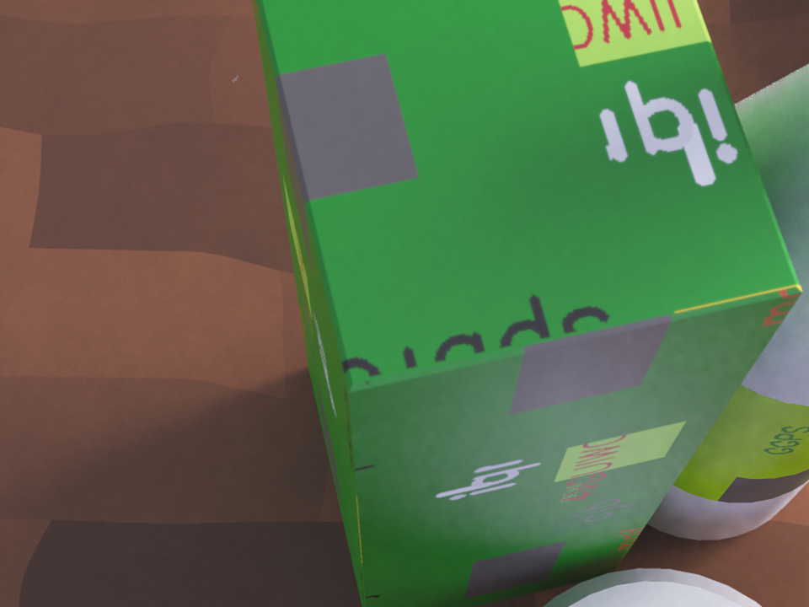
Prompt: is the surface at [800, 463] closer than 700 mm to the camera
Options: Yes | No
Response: Yes

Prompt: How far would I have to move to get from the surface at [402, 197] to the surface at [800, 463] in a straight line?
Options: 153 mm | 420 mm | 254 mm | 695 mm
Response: 153 mm

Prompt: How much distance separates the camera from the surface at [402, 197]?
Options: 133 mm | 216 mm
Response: 216 mm

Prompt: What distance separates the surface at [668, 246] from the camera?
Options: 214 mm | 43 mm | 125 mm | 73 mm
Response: 214 mm

